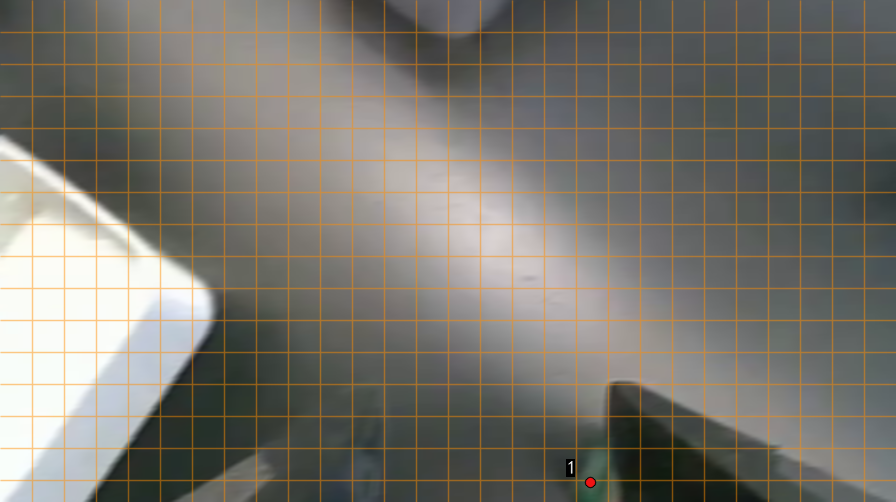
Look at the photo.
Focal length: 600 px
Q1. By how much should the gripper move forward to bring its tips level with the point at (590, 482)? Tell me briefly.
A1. Something like 151 mm.

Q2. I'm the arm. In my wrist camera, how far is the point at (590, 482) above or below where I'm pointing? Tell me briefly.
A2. 133 mm down.

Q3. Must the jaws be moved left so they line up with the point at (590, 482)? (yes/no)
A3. no

